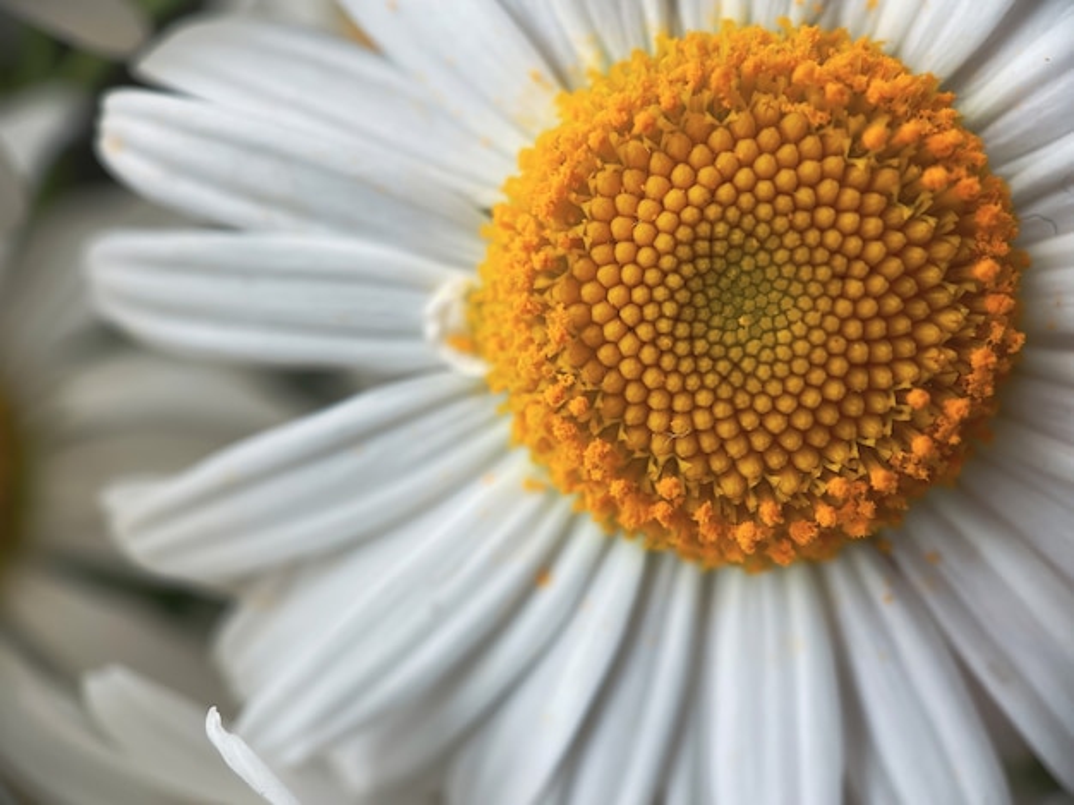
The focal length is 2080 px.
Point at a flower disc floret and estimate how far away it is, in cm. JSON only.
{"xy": [752, 294], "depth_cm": 5.8}
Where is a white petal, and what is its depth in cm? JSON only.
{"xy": [314, 481], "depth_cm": 6.4}
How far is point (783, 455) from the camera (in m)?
0.06
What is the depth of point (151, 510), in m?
0.07
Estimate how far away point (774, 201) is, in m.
0.06
